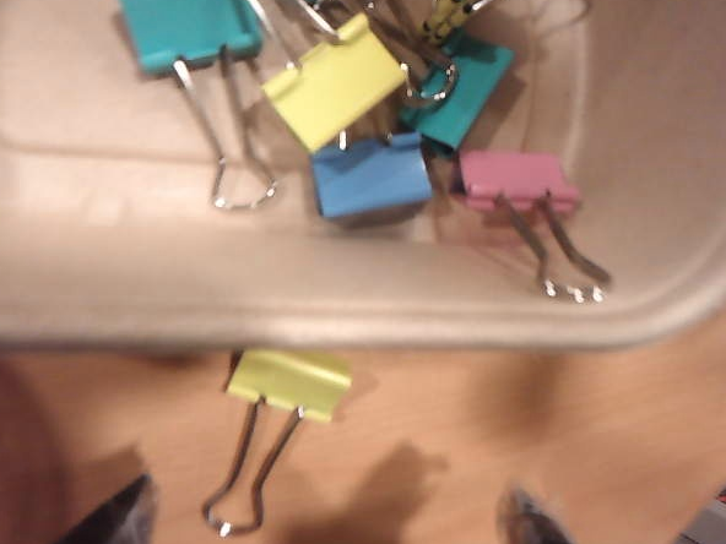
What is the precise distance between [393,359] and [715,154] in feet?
0.271

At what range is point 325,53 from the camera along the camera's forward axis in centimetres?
11.4

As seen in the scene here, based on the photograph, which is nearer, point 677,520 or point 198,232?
point 198,232

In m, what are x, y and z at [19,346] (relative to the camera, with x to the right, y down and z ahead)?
(-0.047, 0.010, 0.079)

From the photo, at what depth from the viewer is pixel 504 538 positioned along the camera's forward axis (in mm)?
149

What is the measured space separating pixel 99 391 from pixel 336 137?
0.258 feet

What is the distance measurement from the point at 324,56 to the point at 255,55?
18mm

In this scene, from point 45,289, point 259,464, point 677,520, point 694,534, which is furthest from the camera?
point 694,534

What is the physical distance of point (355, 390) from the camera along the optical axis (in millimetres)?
140

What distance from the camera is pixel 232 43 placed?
0.116 metres

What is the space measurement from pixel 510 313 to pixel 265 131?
0.224 feet

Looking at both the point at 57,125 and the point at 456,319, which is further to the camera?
the point at 57,125

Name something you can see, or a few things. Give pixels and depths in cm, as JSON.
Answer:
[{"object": "loose yellow clip", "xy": [286, 384], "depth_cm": 13.4}]

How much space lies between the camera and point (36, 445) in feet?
0.420

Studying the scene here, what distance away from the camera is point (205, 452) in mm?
135

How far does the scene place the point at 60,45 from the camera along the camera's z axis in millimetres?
116

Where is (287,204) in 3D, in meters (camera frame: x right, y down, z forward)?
(-0.017, -0.015, 0.127)

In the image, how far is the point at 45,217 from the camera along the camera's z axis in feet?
0.382
